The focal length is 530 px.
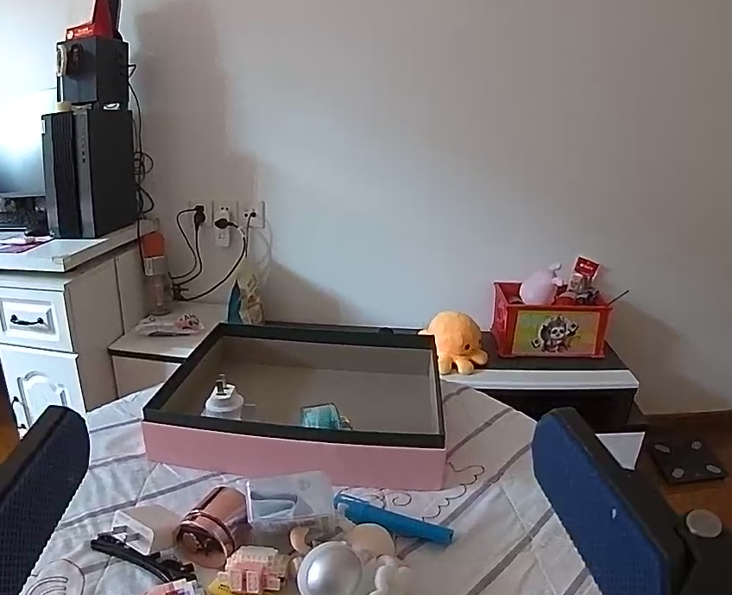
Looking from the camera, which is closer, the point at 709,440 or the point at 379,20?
the point at 379,20

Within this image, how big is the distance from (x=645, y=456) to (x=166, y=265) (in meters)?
1.74

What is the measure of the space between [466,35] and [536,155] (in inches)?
16.65

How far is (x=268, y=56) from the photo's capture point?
150.3cm

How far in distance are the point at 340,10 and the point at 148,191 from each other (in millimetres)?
859

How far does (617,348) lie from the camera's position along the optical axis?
1.70m

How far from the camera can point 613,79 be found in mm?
1461

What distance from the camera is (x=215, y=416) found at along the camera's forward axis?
484mm

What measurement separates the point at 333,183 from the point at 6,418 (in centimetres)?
150.4

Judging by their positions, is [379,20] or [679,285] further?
[679,285]

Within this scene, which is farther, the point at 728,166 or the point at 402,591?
the point at 728,166

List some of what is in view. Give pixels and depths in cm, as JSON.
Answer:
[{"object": "orange plush", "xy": [454, 338], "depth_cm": 140.0}, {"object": "pink open box", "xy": [291, 452], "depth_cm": 45.9}, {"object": "white plug", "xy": [223, 403], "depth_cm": 48.9}, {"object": "white charger", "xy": [143, 524], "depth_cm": 33.9}, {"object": "red toy crate", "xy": [550, 331], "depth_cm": 146.4}, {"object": "silver ball", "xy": [331, 573], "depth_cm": 30.6}]

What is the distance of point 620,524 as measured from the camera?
7.6 centimetres

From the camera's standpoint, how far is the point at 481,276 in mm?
1653

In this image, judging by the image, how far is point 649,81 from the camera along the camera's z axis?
4.759 feet

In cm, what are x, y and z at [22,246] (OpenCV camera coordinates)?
(-95.1, -13.1, 125.8)

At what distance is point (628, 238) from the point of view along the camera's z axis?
1592 mm

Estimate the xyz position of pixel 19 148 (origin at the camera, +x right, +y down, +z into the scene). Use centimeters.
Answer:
(-115.3, -49.2, 145.9)
